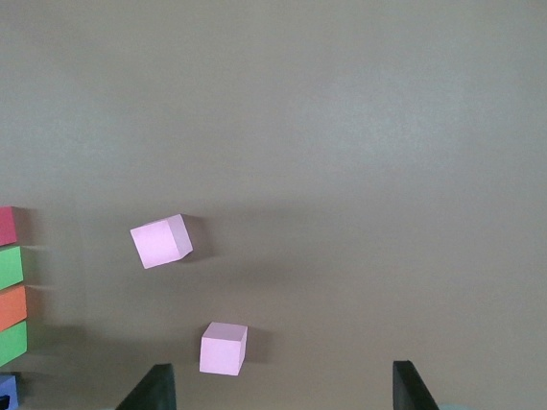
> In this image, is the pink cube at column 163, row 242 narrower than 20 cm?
Yes.
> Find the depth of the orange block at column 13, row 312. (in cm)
Roughly 61.2 cm.
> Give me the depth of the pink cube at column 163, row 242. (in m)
Roughly 0.547 m.
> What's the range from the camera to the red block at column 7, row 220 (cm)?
Roughly 60.1 cm.
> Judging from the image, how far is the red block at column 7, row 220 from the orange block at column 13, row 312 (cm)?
Roughly 15.4 cm.
